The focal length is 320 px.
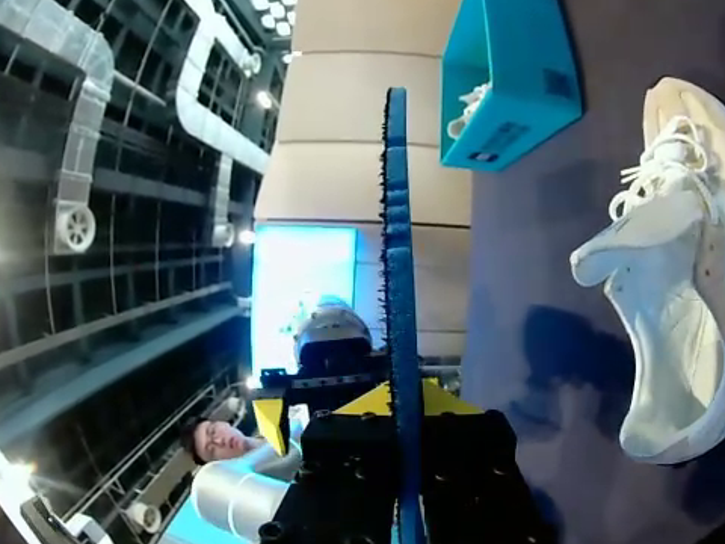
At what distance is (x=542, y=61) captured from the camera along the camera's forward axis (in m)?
0.31

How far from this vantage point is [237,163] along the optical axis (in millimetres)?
6418

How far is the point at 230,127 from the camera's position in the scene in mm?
5777

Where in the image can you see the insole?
(394, 271)

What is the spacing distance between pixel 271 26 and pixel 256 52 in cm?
75.3

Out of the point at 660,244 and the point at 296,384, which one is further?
the point at 296,384

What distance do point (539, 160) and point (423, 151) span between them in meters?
1.75

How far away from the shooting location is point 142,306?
16.957ft

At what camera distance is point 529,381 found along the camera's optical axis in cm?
47.9

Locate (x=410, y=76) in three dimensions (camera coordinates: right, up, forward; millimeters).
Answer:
(315, 1491, 2080)

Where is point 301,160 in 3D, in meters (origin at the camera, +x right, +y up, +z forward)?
(-0.450, 0.778, 2.139)

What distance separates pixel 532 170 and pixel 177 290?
23.390 ft

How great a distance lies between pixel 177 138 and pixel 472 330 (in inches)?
254.66

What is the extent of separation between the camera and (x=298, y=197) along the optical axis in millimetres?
2056

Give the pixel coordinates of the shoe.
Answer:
(698, 301)

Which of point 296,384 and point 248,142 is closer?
point 296,384

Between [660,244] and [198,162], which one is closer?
[660,244]

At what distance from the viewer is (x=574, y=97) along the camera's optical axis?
0.31 m

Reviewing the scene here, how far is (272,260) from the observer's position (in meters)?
1.90
